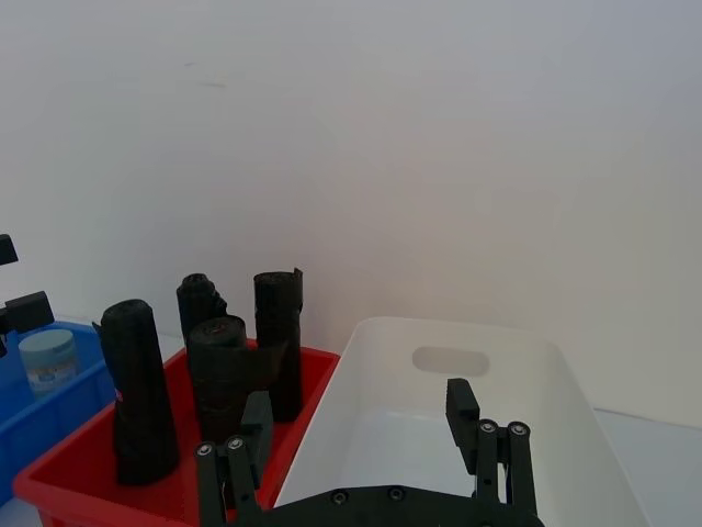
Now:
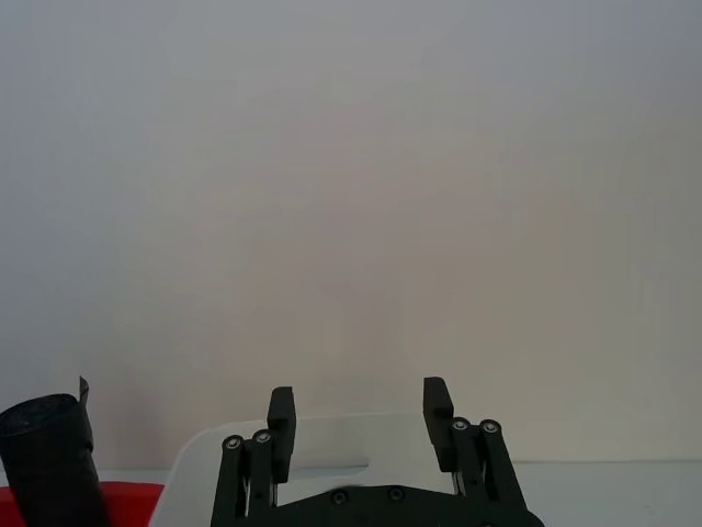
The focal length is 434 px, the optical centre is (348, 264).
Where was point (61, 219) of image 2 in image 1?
[291, 164]
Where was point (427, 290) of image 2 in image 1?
[554, 243]
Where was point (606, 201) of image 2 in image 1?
out of view
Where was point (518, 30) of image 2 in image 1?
[660, 32]
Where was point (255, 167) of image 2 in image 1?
[431, 135]
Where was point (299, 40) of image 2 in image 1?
[479, 42]
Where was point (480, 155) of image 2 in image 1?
[614, 134]
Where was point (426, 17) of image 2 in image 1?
[580, 24]
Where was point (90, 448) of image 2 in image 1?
[300, 310]
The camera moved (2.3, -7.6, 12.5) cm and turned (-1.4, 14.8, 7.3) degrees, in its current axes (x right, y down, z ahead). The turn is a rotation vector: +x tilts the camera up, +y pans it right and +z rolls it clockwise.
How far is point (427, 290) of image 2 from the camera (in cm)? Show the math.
Same point in image 1: (554, 243)
Lens distortion: small
Corrected for the turn = (554, 243) rotated by (1.4, -14.8, -7.3) degrees = (425, 217)
Shift in y = 217 − 290 = -73 px
Pixels from centre = 217 − 264 = -47 px
Depth = (focal length × move down − pixels from centre × move ahead) / shift = (434 × (-7.6) − (-47) × 12.5) / (-73) = (-3298.4 − (-587.5)) / (-73) = -2710.9 / (-73) = 37.1 cm
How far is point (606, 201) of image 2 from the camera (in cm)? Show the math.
Same point in image 1: out of view, so can't triangulate
Estimated depth ≈ 34.0 cm
